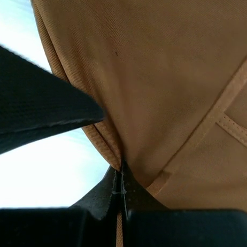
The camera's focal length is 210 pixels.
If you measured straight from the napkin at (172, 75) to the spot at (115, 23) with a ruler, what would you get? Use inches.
Approximately 1.6 in.

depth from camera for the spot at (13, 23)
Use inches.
4.9 in, roughly.

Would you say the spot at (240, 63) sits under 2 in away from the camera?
no

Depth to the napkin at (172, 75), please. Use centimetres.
Its depth is about 11.8 cm.

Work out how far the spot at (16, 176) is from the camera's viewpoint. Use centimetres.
17.5 cm or so.

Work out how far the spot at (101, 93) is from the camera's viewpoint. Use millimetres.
129 mm.

